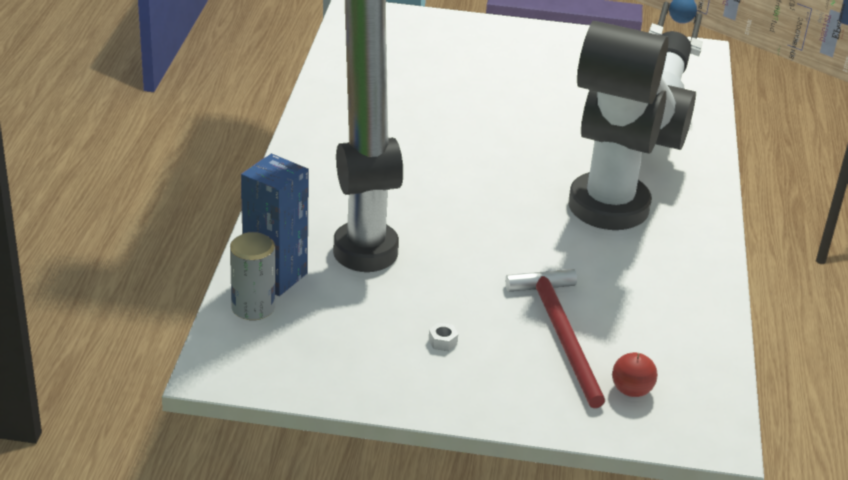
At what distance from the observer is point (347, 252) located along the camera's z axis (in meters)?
2.252

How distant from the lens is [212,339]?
6.931 feet

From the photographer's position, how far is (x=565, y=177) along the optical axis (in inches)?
99.42

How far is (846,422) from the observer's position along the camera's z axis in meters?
3.394

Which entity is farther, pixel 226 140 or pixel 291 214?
pixel 226 140

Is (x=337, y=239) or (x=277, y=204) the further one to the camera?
(x=337, y=239)

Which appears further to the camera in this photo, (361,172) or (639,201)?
(639,201)

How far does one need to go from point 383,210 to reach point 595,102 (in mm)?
389

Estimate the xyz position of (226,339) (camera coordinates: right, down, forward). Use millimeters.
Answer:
(-292, 147, 2114)

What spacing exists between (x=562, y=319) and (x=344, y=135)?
643 mm

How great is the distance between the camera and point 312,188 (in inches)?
96.49

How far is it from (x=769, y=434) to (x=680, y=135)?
1157mm

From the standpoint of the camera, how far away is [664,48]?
7.147 feet

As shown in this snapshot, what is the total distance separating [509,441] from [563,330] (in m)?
0.237

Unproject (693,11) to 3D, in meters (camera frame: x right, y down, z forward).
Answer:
(0.510, -0.432, 2.702)

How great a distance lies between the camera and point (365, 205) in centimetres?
221.4

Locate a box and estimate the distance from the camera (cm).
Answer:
(279, 214), 211.3 cm

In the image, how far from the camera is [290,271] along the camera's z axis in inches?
86.78

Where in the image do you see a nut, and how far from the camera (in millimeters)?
(443, 337), 2115 millimeters
